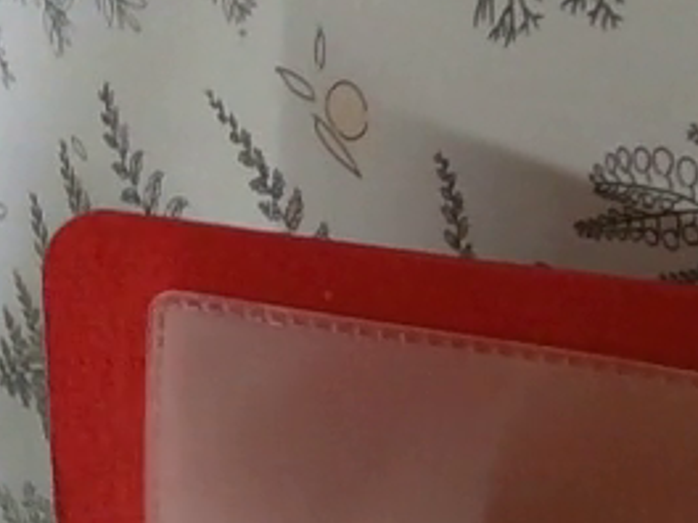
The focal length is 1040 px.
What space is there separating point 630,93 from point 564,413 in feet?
0.102

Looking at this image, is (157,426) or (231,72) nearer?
(157,426)

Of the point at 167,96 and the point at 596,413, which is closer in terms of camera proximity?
the point at 596,413

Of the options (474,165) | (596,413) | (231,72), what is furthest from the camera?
(231,72)

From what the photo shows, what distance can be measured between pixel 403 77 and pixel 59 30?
0.259ft

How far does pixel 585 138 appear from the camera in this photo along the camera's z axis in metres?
0.104

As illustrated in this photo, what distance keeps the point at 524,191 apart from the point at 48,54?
0.335ft

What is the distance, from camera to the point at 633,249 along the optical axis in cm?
10.3

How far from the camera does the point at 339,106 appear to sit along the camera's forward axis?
128 mm

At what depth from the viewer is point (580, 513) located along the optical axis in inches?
3.85

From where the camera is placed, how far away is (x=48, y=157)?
0.614 feet

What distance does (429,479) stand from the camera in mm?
103

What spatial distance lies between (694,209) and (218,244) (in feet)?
0.156

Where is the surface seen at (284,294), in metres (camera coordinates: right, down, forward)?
(-0.007, 0.003, 0.105)

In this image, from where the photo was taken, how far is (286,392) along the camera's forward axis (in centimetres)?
10.8

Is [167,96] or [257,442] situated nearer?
[257,442]

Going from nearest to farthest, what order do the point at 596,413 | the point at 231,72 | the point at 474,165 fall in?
the point at 596,413, the point at 474,165, the point at 231,72

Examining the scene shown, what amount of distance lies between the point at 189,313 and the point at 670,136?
5.3 cm

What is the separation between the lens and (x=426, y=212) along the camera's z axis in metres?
0.122

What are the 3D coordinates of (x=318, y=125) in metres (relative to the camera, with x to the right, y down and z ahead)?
(-0.004, -0.017, 0.132)

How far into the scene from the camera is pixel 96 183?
177 mm

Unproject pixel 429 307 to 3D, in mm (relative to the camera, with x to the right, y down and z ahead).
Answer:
(8, 4, 99)

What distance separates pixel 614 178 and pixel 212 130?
66 mm
